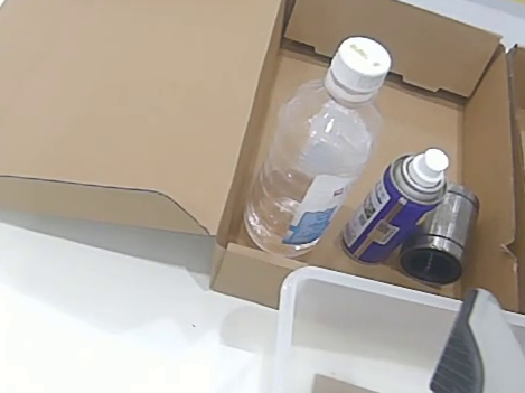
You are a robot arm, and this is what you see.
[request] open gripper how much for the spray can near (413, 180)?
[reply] A gripper closing on the spray can near (413, 180) needs an opening of about 0.039 m.
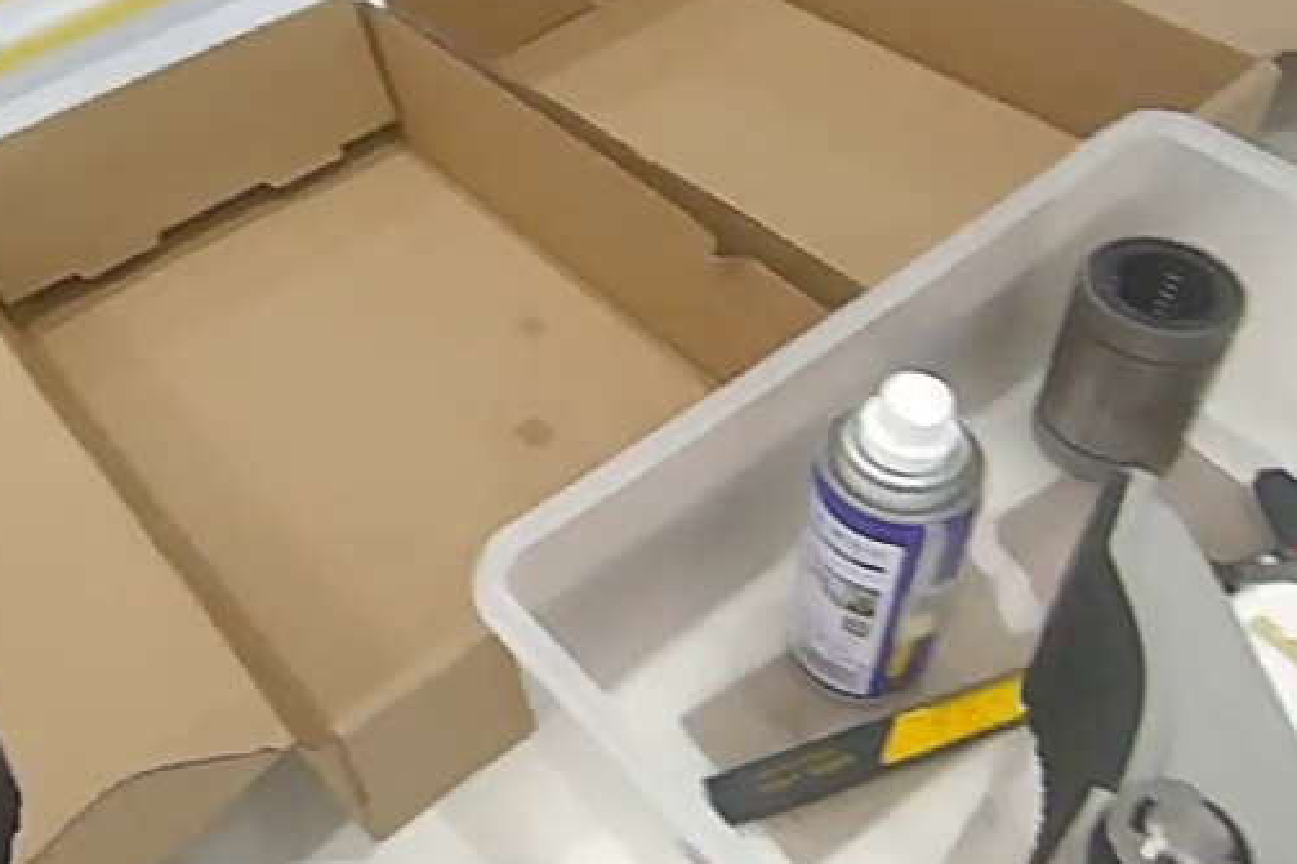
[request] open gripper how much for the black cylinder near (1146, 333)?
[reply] A gripper closing on the black cylinder near (1146, 333) needs an opening of about 0.049 m.
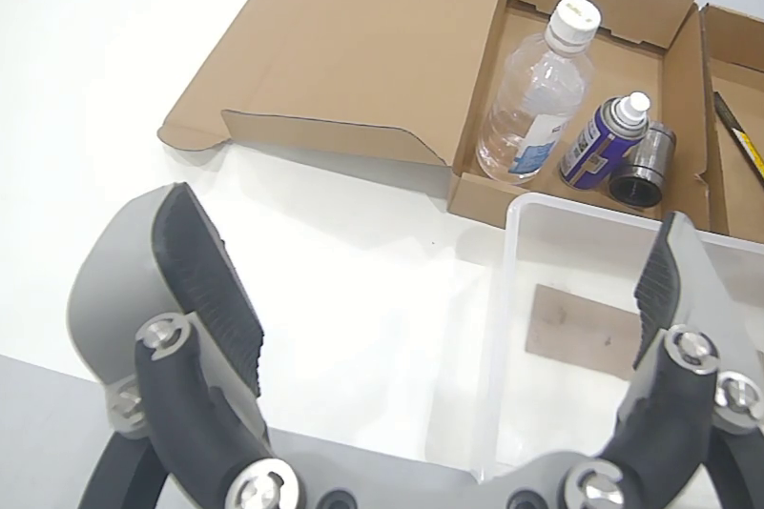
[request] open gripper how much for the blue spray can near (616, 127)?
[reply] A gripper closing on the blue spray can near (616, 127) needs an opening of about 0.039 m.
